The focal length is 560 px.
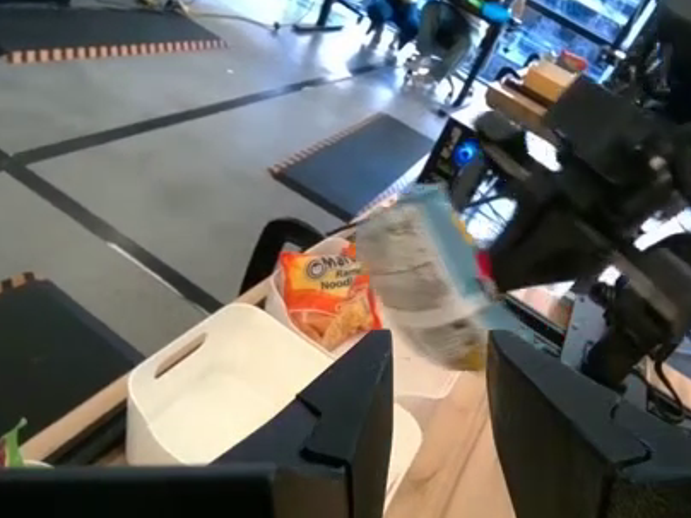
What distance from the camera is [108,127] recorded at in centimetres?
242.1

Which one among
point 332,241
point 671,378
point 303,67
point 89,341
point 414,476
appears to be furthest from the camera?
point 303,67

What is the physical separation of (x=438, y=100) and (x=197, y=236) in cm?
314.8

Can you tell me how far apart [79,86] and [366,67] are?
102.34 inches

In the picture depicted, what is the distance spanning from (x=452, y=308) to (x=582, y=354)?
58.2cm

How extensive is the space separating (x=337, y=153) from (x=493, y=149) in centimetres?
276.9

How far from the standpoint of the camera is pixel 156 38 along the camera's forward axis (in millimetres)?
3337

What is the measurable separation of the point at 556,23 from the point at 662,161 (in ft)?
14.390

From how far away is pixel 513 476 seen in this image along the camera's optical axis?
0.087 meters

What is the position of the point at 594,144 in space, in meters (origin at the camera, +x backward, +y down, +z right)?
(-0.266, -0.057, 0.124)

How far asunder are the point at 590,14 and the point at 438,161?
2.134m

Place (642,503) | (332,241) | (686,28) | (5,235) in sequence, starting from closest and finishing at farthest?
(642,503)
(686,28)
(332,241)
(5,235)

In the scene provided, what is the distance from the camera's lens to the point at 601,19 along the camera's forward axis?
3.837 metres

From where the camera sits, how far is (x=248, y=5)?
450.8cm

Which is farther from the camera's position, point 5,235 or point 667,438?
point 5,235

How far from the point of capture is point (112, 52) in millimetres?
2994

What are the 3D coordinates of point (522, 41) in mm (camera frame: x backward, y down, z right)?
(-4237, -1706, 1394)

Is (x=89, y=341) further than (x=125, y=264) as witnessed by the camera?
No

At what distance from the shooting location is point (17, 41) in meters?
2.653

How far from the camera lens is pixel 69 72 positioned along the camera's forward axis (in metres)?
2.658

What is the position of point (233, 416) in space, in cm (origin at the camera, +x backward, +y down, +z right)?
(-48.1, 13.4, -9.4)

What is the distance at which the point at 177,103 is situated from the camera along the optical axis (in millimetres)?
2838

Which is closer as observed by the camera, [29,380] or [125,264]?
[29,380]
